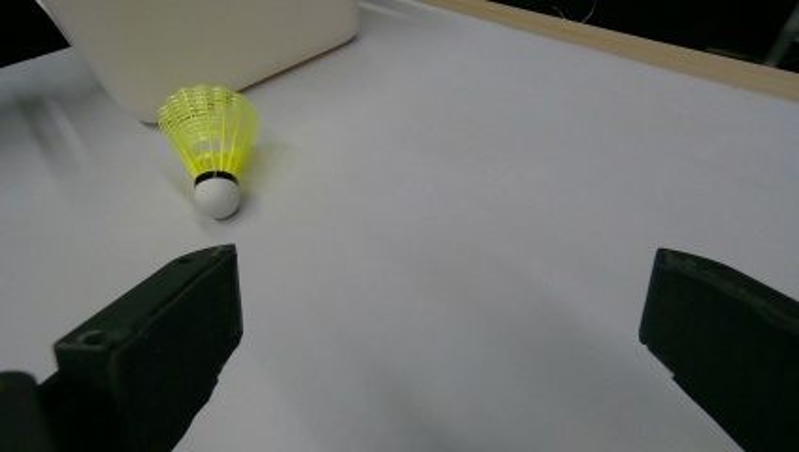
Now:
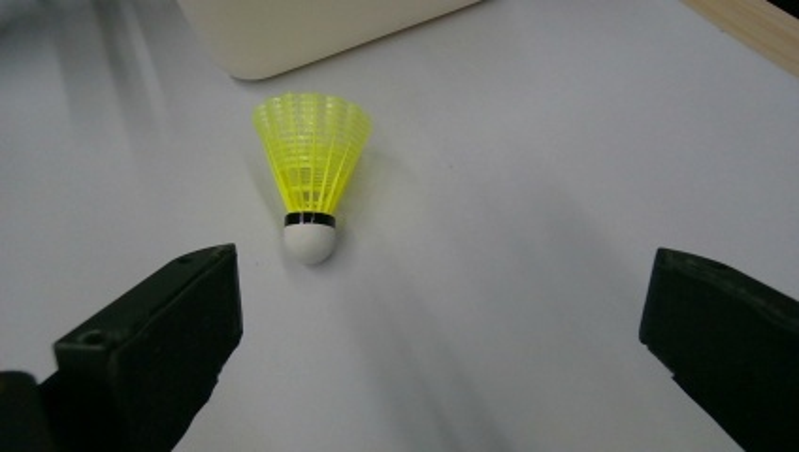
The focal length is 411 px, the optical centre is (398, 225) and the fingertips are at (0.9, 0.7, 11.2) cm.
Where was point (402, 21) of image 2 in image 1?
[279, 62]
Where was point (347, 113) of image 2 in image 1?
[233, 99]
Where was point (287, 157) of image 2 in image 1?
[188, 135]
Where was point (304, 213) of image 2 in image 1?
[208, 172]
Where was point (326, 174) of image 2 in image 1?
[223, 143]
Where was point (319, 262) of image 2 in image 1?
[228, 216]
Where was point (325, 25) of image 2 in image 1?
[214, 67]
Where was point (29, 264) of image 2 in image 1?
out of view
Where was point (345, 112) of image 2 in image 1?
[231, 97]
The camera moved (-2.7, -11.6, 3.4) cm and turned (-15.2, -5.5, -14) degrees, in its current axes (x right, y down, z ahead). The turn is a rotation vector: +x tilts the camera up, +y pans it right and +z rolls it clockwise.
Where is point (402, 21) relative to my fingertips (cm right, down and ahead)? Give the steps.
Match in image 1: (279, 62)
Lens distortion: small
Corrected for the turn = (279, 62) rotated by (15.2, 5.5, 14) degrees = (368, -101)
Parallax in y = -101 - 21 = -122 px
Pixels from centre = -101 - 225 = -326 px
Depth = (focal length * move down - pixels from centre * move ahead) / parallax = (411 * (-11.6) - (-326) * 3.4) / (-122) = (-4767.6 - (-1108.4)) / (-122) = -3659.2 / (-122) = 30.0 cm
Right of the camera = (x - centre x) * depth / focal length = (402 - 398) * 30.0 / 411 = 0.3 cm
Down from the camera = (y - centre y) * depth / focal length = (21 - 225) * 30.0 / 411 = -14.9 cm
Offset = (right, down, depth) - fingertips = (0.3, -14.9, 30.0) - (0.9, 0.7, 11.2) = (-0.6, -15.6, 18.8) cm
Is that point where the fingertips would close? no
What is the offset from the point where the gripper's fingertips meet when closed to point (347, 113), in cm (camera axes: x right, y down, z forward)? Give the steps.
Match in image 1: (233, 99)
Lens distortion: small
Corrected for the turn = (233, 99) rotated by (15.2, 5.5, 14) degrees = (310, -64)
Parallax in y = -64 - 113 = -177 px
Pixels from centre = -64 - 225 = -289 px
Depth = (focal length * move down - pixels from centre * move ahead) / parallax = (411 * (-11.6) - (-289) * 3.4) / (-177) = (-4767.6 - (-982.6)) / (-177) = -3785 / (-177) = 21.4 cm
Right of the camera = (x - centre x) * depth / focal length = (347 - 398) * 21.4 / 411 = -2.7 cm
Down from the camera = (y - centre y) * depth / focal length = (113 - 225) * 21.4 / 411 = -5.8 cm
Offset = (right, down, depth) - fingertips = (-2.7, -5.8, 21.4) - (0.9, 0.7, 11.2) = (-3.6, -6.5, 10.2) cm
Is that point where the fingertips would close? no
